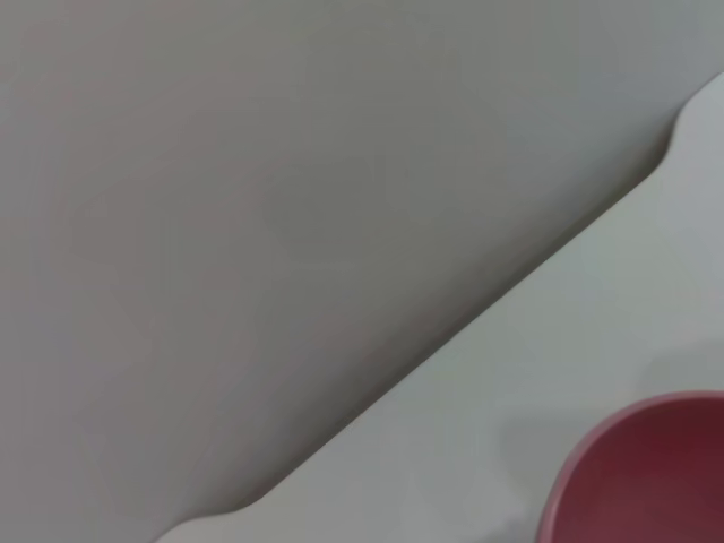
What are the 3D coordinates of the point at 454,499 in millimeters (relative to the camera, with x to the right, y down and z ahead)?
(52, 119, 365)

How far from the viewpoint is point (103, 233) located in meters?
0.28

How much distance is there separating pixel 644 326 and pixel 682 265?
0.138 feet

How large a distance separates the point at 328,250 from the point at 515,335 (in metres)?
0.13

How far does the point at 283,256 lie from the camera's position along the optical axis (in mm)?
340

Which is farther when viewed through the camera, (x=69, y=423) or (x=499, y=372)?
(x=499, y=372)

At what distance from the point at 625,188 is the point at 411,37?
0.724ft

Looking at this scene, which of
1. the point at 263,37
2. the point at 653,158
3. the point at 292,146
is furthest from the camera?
the point at 653,158

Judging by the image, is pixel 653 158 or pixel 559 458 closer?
pixel 559 458

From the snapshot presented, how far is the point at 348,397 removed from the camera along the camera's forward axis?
434 mm

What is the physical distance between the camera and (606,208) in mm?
460

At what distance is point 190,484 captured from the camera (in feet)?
1.32

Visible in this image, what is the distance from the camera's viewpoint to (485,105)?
35.1 centimetres

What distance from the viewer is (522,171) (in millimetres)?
396

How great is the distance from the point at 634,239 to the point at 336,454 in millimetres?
214

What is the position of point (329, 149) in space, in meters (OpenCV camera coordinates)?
(-0.011, -0.057, 0.317)

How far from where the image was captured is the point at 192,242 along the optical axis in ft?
1.01

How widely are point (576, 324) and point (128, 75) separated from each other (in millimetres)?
267

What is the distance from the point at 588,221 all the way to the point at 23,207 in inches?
13.45

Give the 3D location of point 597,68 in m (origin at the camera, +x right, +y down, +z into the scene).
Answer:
(0.132, -0.112, 0.378)

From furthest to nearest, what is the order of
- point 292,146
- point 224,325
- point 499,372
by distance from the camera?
1. point 499,372
2. point 224,325
3. point 292,146

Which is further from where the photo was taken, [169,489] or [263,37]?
[169,489]

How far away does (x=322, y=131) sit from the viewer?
309mm
